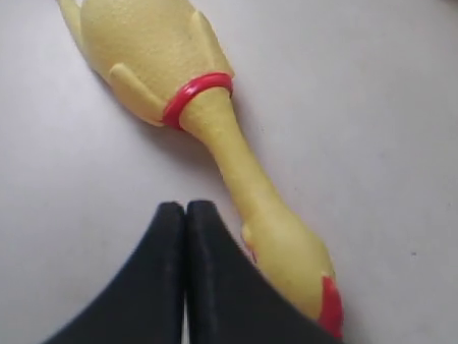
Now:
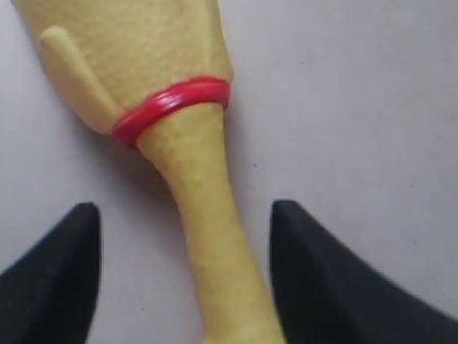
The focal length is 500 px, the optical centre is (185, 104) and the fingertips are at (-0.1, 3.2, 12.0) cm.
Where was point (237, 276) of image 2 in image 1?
[253, 180]
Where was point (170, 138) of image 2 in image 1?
[196, 111]
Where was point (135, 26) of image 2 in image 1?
[163, 52]
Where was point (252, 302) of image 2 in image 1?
[265, 193]
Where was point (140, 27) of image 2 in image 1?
[166, 52]
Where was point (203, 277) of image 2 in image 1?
[233, 185]
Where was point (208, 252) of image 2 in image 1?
[233, 171]
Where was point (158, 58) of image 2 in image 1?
[180, 66]
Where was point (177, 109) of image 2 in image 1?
[197, 93]
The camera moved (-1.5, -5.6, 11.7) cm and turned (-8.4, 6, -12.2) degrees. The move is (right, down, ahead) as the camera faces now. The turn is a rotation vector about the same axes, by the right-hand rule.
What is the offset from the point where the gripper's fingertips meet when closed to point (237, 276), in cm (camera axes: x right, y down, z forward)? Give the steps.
Same point in image 1: (253, 180)
Lens distortion: small
Without the rotation = (253, 180) rotated by (8.4, -6, 12.2) degrees = (191, 113)
Shift in y = 113 - 276 = -163 px
Pixels from centre = 113 - 104 = 9 px
Depth = (focal length * move down - pixels from centre * move ahead) / shift = (500 * (-5.6) - 9 * 11.7) / (-163) = (-2800 - 105.3) / (-163) = -2905.3 / (-163) = 17.8 cm
Right of the camera = (x - centre x) * depth / focal length = (237 - 185) * 17.8 / 500 = 1.9 cm
Down from the camera = (y - centre y) * depth / focal length = (276 - 104) * 17.8 / 500 = 6.1 cm
Offset = (right, down, depth) - fingertips = (1.9, 6.1, 17.8) - (-0.1, 3.2, 12.0) = (2.0, 2.9, 5.8) cm
Would the fingertips close on that exact spot? no
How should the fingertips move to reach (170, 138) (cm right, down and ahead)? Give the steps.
Same point in image 1: (196, 111)
Lens distortion: small
Without the rotation = (196, 111) rotated by (8.4, -6, 12.2) degrees = (150, 34)
Shift in y = 34 - 138 = -104 px
Pixels from centre = 34 - 104 = -70 px
Depth = (focal length * move down - pixels from centre * move ahead) / shift = (500 * (-5.6) - (-70) * 11.7) / (-104) = (-2800 - (-819)) / (-104) = -1981 / (-104) = 19.0 cm
Right of the camera = (x - centre x) * depth / focal length = (170 - 185) * 19.0 / 500 = -0.6 cm
Down from the camera = (y - centre y) * depth / focal length = (138 - 104) * 19.0 / 500 = 1.3 cm
Offset = (right, down, depth) - fingertips = (-0.6, 1.3, 19.0) - (-0.1, 3.2, 12.0) = (-0.5, -1.9, 7.0) cm
Would the fingertips close on that exact spot? no
